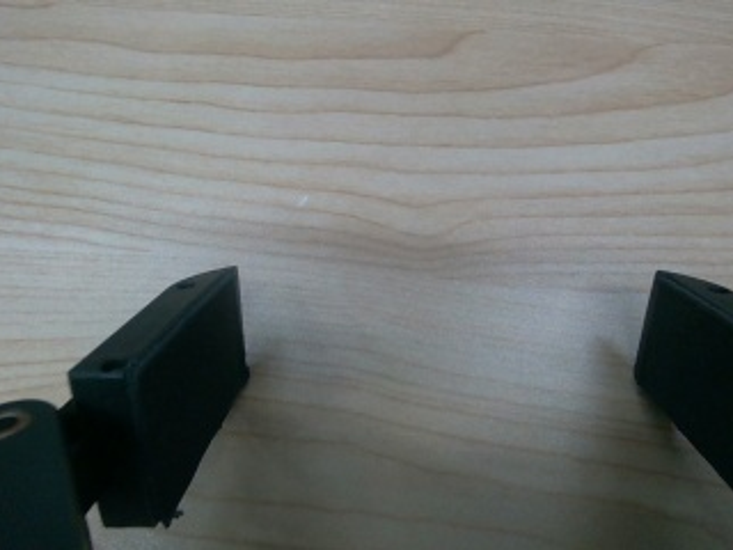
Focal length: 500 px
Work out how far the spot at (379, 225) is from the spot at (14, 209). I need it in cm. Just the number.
9.0
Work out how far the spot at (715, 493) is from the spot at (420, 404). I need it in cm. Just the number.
5.9
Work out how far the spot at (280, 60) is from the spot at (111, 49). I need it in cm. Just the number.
5.2
